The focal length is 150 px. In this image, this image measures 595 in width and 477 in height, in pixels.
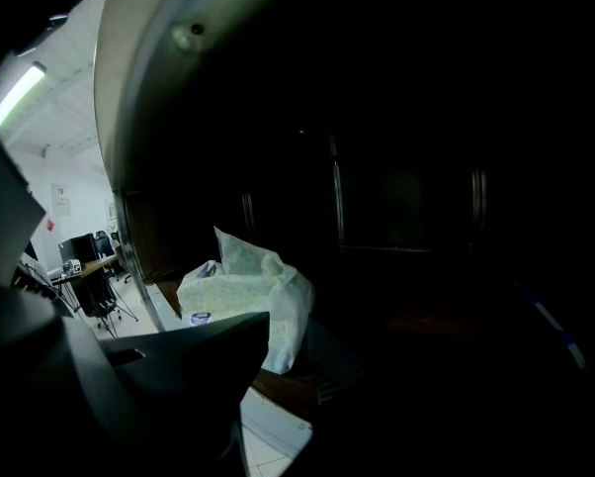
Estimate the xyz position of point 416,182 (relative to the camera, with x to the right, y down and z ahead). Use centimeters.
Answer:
(26.2, -12.2, 26.8)

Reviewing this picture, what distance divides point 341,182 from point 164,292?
0.479 m

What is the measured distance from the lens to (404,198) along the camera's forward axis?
0.954 ft

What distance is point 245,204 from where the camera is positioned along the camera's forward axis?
0.551 metres

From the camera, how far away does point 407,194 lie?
0.935 ft

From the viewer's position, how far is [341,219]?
38.1 centimetres

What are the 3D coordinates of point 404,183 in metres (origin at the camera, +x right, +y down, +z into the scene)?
(0.240, -0.122, 0.283)

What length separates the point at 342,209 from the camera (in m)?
0.374

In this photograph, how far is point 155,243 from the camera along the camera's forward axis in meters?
0.302

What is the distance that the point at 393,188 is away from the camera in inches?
11.76

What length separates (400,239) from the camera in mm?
318

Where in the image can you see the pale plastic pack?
(245, 294)

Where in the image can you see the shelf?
[284,385]
